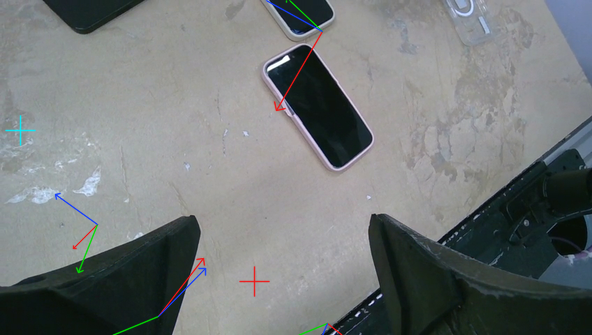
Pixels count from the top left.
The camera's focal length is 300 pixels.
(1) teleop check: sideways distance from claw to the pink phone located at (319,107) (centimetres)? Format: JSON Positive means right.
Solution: {"right_cm": 3.0}
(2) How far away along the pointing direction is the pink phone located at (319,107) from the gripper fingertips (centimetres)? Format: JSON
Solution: {"result_cm": 21.1}
